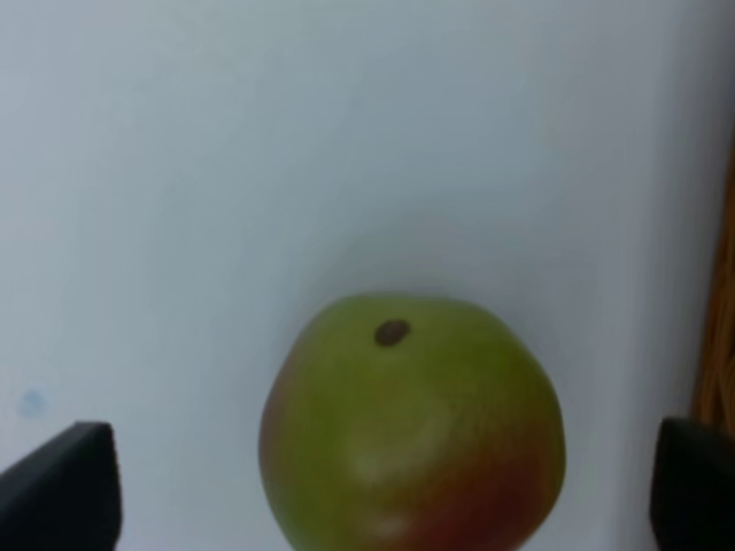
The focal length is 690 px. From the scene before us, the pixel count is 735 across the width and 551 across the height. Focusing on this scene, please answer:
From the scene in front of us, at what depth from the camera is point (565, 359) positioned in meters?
0.216

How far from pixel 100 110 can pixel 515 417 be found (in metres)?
0.119

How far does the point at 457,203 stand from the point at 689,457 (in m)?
0.100

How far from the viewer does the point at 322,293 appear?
19.3 centimetres

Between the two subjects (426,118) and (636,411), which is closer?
(426,118)

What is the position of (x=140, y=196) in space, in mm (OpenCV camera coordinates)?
(-57, -21, 175)

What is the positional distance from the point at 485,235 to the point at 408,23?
61 millimetres

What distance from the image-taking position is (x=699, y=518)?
0.106 meters

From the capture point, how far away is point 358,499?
140mm

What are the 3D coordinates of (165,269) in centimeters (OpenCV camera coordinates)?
(-5.3, -0.3, 18.2)

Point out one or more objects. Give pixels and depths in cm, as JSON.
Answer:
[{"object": "pear", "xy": [412, 424], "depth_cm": 14.0}]

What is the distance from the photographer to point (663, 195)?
0.203 meters

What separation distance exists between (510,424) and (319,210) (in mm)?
76

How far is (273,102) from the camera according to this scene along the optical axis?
174 millimetres

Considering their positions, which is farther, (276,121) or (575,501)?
(575,501)

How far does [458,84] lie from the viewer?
0.594 feet

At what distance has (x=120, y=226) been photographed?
177mm

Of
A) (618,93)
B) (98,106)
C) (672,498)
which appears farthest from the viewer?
(618,93)
